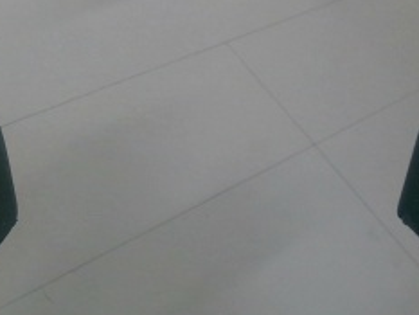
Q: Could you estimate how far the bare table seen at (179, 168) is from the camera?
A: 21.0 centimeters.
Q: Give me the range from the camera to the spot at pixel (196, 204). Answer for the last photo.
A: 20.0 centimeters.
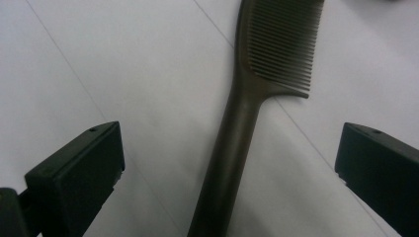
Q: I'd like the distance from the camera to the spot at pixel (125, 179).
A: 12.8 centimeters.
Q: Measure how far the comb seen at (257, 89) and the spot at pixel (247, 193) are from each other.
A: 6.0 centimeters.
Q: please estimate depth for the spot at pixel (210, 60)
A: 13.8 centimeters.
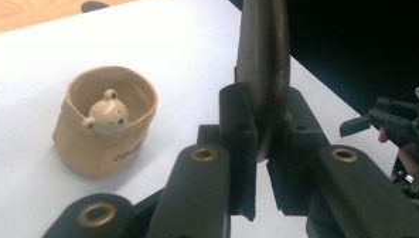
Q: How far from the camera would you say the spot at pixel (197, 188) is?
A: 6.8 centimeters.
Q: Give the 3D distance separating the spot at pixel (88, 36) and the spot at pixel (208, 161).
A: 39.3 centimeters.
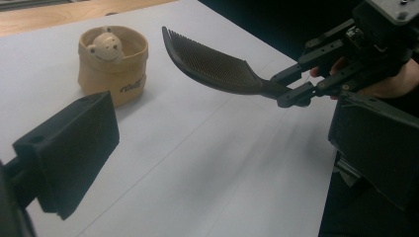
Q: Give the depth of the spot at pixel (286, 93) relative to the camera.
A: 24.0 centimeters.
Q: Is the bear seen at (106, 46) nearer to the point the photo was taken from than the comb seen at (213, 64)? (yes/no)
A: No.
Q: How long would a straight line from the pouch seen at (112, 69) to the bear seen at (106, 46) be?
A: 3.3 centimeters.
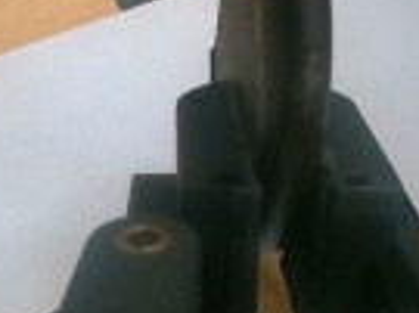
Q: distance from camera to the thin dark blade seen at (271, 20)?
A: 8.8 centimeters.
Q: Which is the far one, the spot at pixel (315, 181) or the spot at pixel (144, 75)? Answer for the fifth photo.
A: The spot at pixel (144, 75).
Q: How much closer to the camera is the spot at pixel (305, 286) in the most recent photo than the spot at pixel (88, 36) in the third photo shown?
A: 32.7 centimeters.
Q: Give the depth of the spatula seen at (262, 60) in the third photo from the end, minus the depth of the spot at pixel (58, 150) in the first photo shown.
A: -11.9 centimeters.
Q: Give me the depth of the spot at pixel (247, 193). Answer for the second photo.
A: 12.5 centimeters.
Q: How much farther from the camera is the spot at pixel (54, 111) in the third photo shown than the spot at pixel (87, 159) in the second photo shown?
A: 27.0 centimeters.
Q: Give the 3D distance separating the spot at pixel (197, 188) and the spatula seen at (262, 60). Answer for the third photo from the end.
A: 4.1 centimeters.
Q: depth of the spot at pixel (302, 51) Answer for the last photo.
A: 8.6 centimeters.
